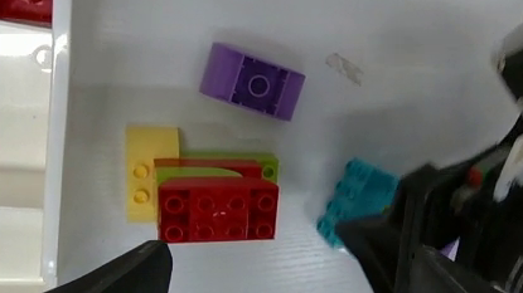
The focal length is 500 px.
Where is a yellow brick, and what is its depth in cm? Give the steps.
Pixel: (150, 143)
Opposite edges: (153, 126), (153, 221)
Span in the image = 221 − 126 = 95 px
Actual span ≈ 6.1 cm
Distance = focal length × actual span ÷ span in the image = 500 × 6.1 ÷ 95 = 32.1 cm
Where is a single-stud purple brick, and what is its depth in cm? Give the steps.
Pixel: (237, 78)
Opposite edges: (206, 67), (297, 97)
Span in the image = √((297 − 206)² + (97 − 67)²) = 96 px
Actual span ≈ 5.9 cm
Distance = focal length × actual span ÷ span in the image = 500 × 5.9 ÷ 96 = 30.7 cm
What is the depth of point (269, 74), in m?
0.30
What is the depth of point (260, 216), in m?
0.27
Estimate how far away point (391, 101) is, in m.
0.36
